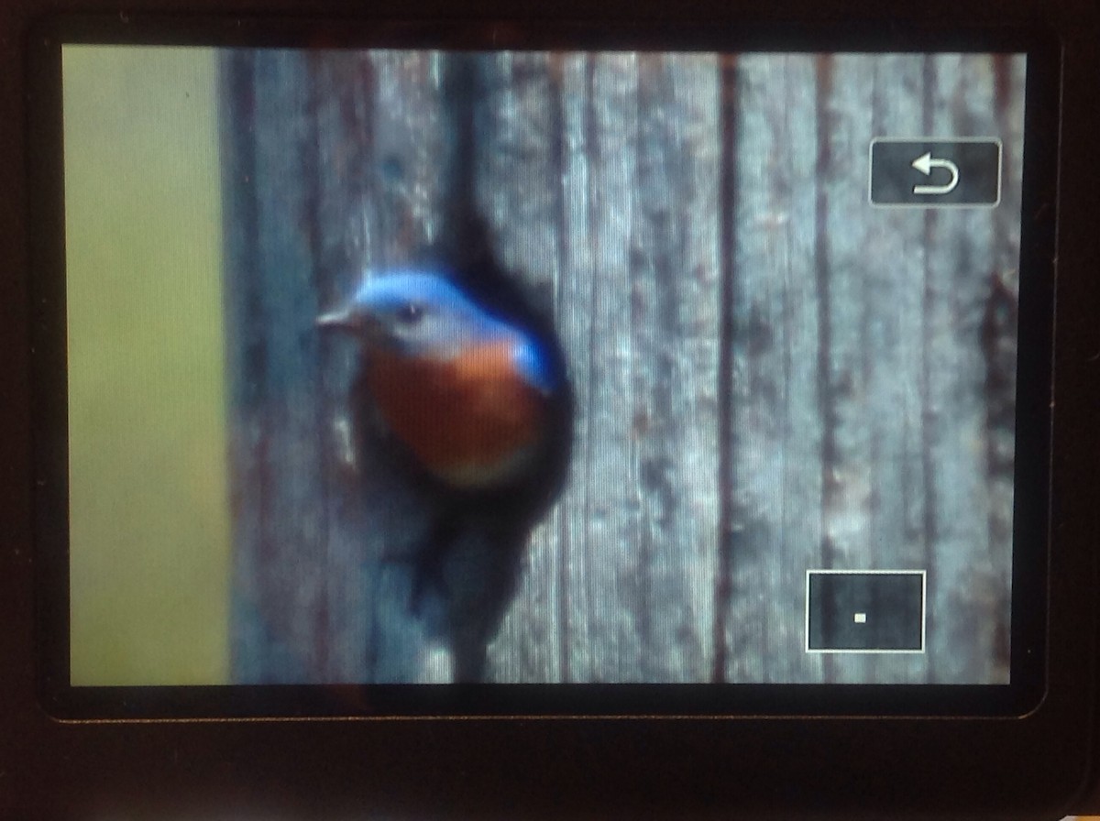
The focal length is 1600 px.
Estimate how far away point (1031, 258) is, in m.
0.106
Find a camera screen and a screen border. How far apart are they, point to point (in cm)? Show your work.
Camera screen: at (543, 366), depth ~ 10.6 cm
Screen border: at (544, 699), depth ~ 10.8 cm
Offset across the image ~ 2.2 cm
Depth offset = 10.8 - 10.6 = 0.2 cm
Total distance = sqrt(offset across the image**2 + depth offset**2) = sqrt(2.2**2 + 0.2**2) = 2.2 cm
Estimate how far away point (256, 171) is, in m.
0.105
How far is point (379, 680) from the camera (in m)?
0.107
